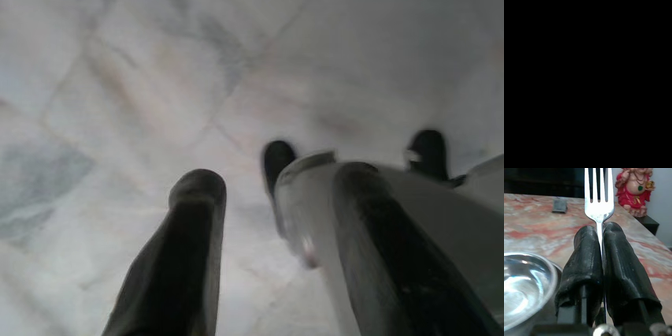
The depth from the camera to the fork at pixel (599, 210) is 105 mm.
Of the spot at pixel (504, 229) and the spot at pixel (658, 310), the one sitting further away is the spot at pixel (504, 229).
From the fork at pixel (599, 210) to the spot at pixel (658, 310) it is 76 mm.
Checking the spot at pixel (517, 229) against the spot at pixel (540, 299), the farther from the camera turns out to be the spot at pixel (517, 229).
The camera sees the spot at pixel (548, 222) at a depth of 503 mm.
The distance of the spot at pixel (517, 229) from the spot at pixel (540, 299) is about 308 mm.
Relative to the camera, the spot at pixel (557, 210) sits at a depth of 583 mm.
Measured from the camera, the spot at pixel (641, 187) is 1040 mm away.
